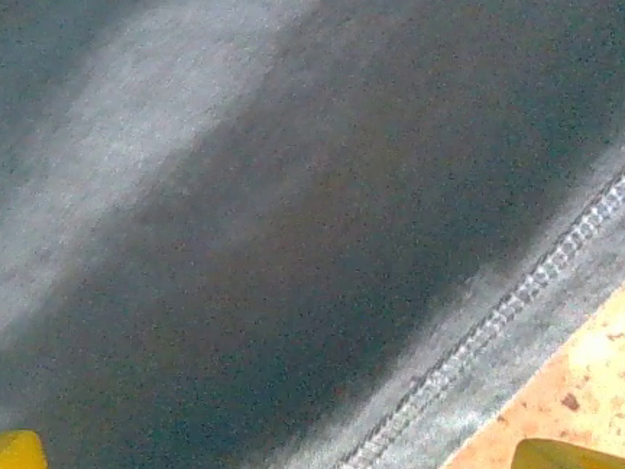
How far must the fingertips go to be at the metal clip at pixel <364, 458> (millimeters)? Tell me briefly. This image doesn't seem to have a metal clip in it.
